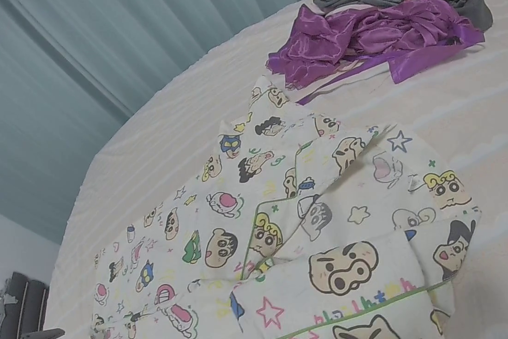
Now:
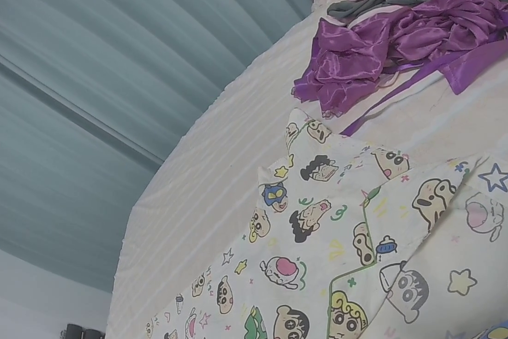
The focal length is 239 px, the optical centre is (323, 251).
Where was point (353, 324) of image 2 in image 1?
[270, 240]
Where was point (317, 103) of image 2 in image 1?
[283, 76]
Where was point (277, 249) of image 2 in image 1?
[224, 186]
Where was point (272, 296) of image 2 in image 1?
[212, 221]
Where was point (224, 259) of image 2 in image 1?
[176, 195]
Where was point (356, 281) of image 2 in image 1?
[279, 207]
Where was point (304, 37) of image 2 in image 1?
[293, 18]
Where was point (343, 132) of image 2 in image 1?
[298, 102]
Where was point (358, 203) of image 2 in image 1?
[293, 153]
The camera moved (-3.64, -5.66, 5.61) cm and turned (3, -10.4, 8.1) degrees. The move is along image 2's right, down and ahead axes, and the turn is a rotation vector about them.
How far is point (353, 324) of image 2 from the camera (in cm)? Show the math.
In image 1: (270, 240)
Lens distortion: small
Without the rotation = (270, 240) rotated by (-3, 10.4, -8.1) degrees = (314, 257)
Parallax in y = 257 - 324 = -67 px
Pixels from centre = 257 - 251 = 6 px
Depth = (focal length × move down - pixels from centre × move ahead) / parallax = (239 × (-5.66) - 6 × 5.61) / (-67) = (-1352.74 - 33.66) / (-67) = -1386.4 / (-67) = 20.7 cm
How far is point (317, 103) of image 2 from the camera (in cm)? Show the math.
In image 1: (283, 76)
Lens distortion: too large to triangulate
Depth ≈ 38.8 cm
